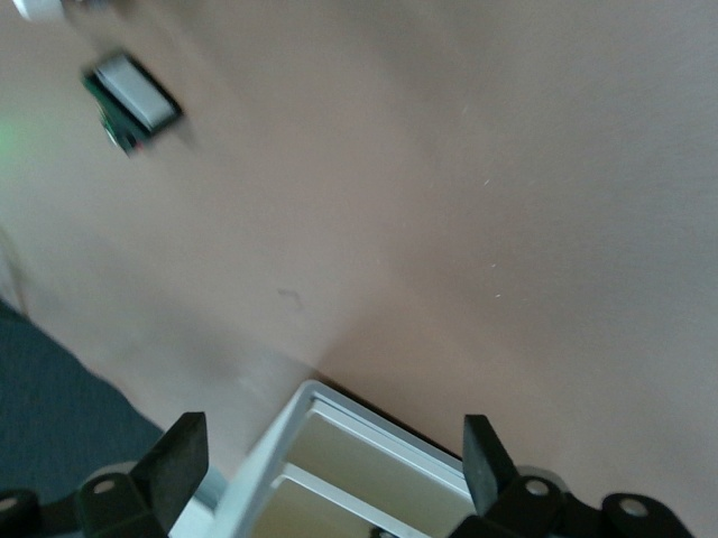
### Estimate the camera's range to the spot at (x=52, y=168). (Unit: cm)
37.4 cm

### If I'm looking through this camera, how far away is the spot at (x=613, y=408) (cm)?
32.4 cm

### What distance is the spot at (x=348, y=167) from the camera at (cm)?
26.7 cm

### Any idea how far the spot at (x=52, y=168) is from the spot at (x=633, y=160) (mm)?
435 mm

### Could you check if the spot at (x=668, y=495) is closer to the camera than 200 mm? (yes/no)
no

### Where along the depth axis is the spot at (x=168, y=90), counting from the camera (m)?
0.275 m

